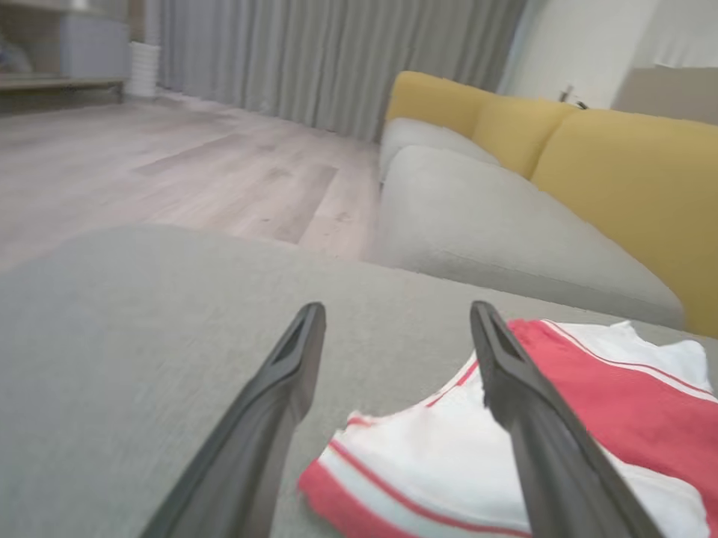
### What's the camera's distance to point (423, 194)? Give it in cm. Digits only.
81.6

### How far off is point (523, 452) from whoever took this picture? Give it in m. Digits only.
0.068

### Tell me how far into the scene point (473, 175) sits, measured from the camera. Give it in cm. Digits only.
103.2

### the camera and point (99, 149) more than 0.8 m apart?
yes

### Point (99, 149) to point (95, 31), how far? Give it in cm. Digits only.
99.3

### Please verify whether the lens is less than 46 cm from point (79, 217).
no

